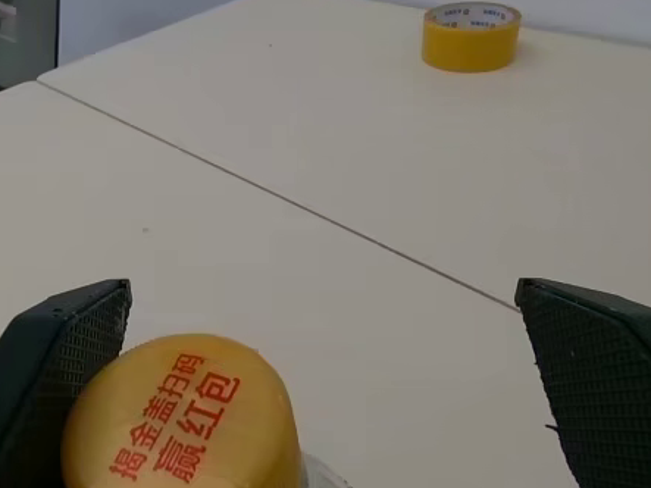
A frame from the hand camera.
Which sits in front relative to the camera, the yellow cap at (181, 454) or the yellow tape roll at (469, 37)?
the yellow cap
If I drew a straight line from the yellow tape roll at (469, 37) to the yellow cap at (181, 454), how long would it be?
488 mm
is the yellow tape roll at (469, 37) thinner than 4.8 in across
yes
